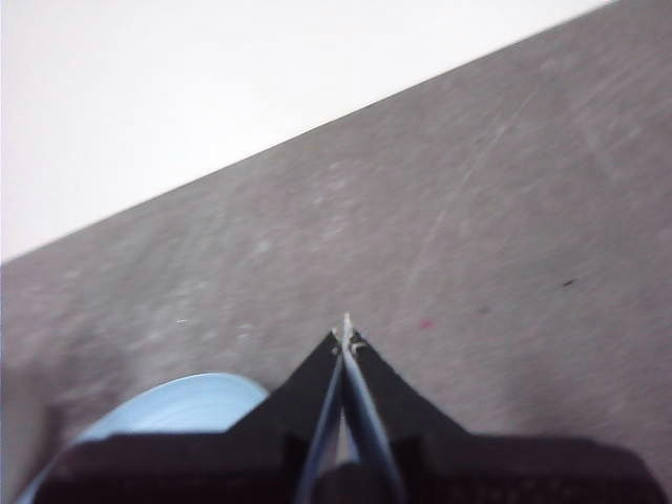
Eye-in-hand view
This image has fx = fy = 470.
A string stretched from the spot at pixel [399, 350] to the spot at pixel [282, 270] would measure 0.174 m.
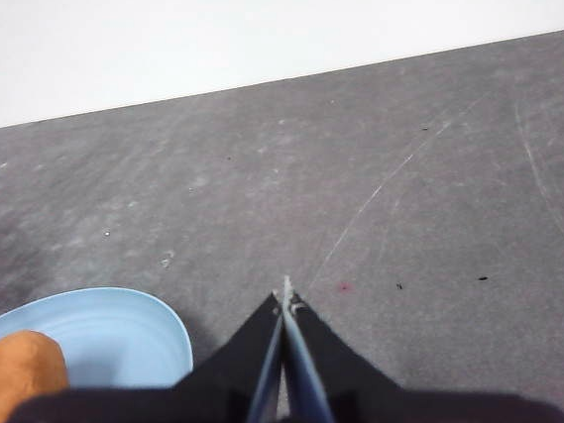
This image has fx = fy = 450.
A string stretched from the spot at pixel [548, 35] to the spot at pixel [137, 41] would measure 0.649 m.
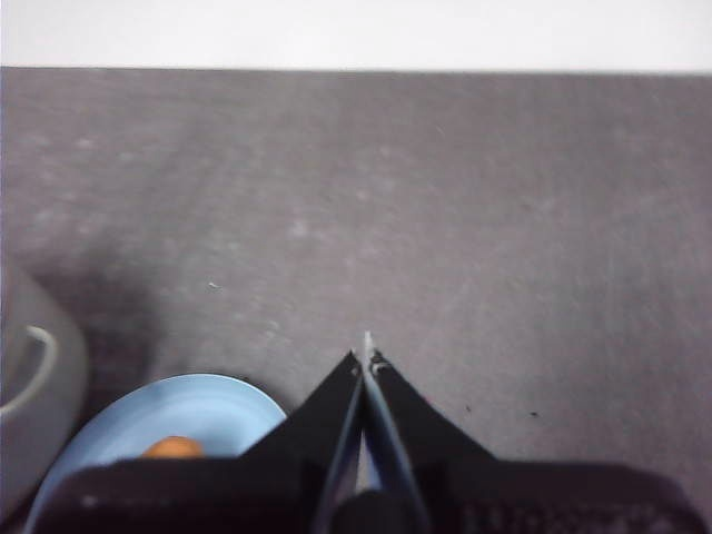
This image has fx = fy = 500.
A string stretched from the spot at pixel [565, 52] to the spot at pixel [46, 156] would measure 0.725 m.
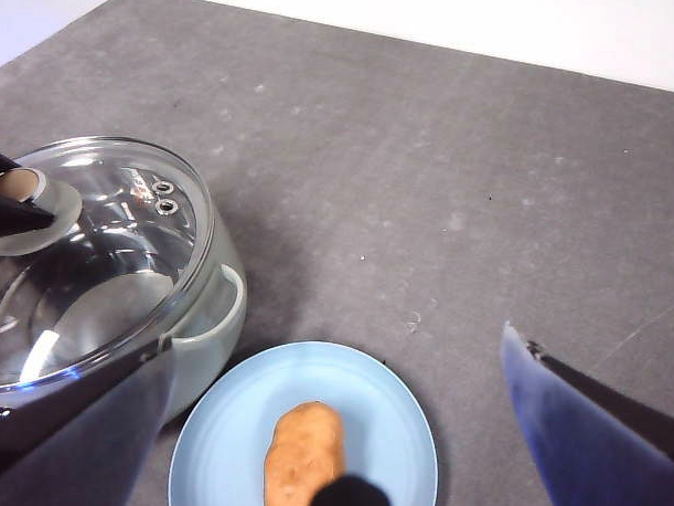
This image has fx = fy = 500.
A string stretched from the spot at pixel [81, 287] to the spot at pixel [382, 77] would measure 0.485 m.
